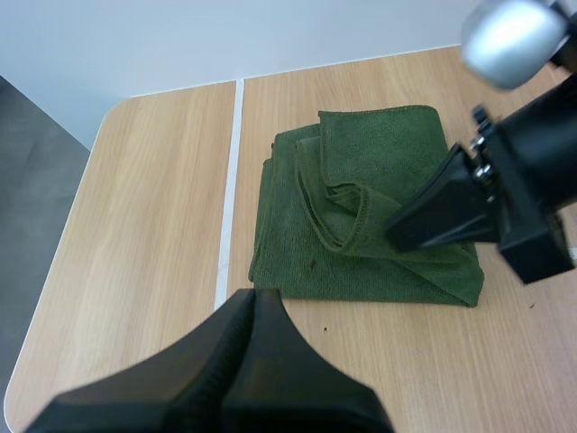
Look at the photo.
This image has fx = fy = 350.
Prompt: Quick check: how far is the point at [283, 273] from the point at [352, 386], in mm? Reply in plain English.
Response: About 279 mm.

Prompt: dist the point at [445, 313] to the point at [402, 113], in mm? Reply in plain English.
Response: 202 mm

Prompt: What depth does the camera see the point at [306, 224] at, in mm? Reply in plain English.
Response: That's 365 mm.

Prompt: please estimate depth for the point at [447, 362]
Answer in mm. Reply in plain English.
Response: It's about 289 mm away.

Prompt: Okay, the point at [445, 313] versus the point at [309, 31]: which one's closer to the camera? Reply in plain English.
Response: The point at [445, 313].

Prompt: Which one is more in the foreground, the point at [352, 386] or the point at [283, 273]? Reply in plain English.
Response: That's the point at [352, 386].

